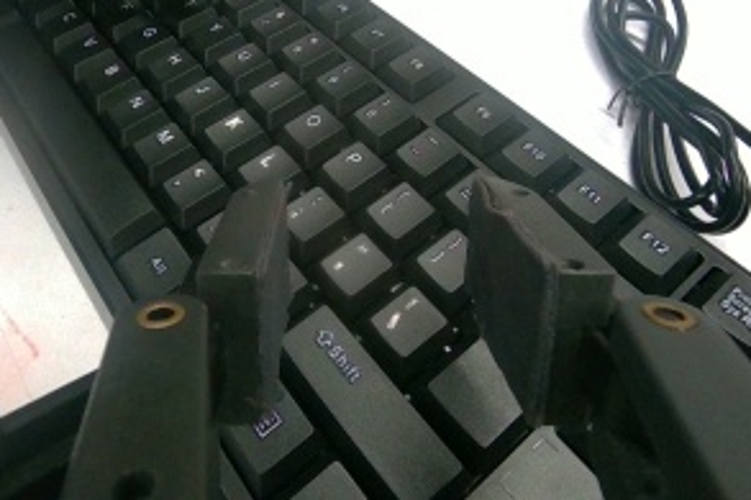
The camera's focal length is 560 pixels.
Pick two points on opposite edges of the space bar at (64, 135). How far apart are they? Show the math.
Physical span ≈ 1.7 cm
Opposite edges: (44, 150), (90, 118)
Span in the image = √((90 − 44)² + (150 − 118)²) = 56 px
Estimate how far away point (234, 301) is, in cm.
7.2
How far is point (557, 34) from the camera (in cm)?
21.8
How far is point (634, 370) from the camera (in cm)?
6.2
